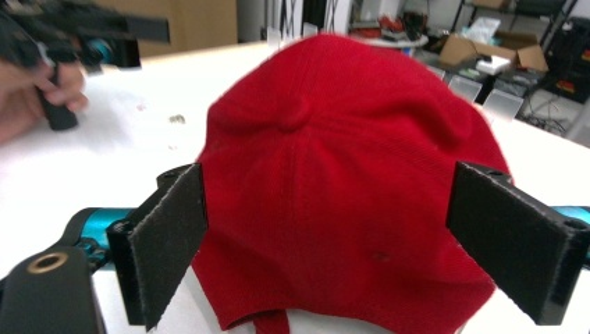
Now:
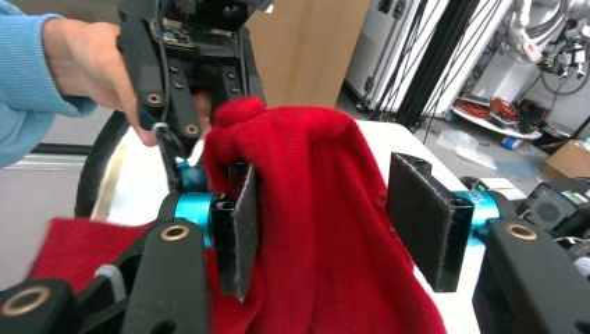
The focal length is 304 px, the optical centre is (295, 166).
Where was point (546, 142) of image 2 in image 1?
[433, 42]
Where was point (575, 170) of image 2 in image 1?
[461, 58]
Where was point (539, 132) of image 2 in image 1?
[425, 37]
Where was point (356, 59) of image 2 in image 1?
[243, 13]
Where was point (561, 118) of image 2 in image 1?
[438, 20]
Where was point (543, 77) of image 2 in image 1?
out of view
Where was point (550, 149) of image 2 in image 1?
[438, 48]
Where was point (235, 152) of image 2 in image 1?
moved
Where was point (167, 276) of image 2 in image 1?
on the gripper
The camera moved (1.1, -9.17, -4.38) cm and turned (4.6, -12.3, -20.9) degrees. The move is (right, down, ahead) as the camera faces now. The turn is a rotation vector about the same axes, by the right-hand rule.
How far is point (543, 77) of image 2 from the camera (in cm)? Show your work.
In image 1: out of view, so can't triangulate
Estimated depth ~ 282.2 cm
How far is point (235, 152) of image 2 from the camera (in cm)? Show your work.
In image 1: it moved, so can't triangulate
Estimated depth ~ 11.4 cm
